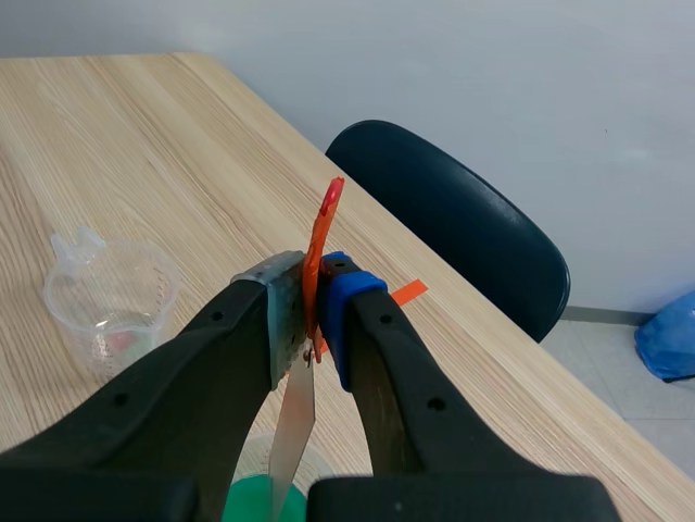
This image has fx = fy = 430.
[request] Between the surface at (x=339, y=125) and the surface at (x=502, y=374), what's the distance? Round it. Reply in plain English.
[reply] ~69 cm
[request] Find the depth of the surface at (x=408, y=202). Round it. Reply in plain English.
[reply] About 66 cm from the camera.
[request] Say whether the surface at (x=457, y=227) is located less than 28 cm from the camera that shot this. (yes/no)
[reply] no
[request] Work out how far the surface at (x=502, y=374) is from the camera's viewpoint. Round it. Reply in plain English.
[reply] The surface at (x=502, y=374) sits about 48 cm away.
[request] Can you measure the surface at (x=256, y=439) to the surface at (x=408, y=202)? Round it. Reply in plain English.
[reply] 42 cm
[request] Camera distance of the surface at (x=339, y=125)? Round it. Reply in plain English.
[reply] Maybe 98 cm.
